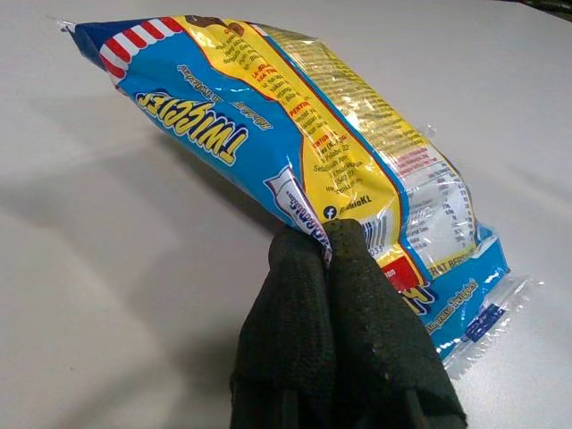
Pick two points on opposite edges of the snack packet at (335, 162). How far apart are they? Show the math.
True size ≈ 14.3 cm
Endpoints: (156, 17), (492, 289)
Apparent size = √((492 − 156)² + (289 − 17)²) = 432 px
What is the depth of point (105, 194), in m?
0.145
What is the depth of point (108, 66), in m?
0.110
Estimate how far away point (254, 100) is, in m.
0.109
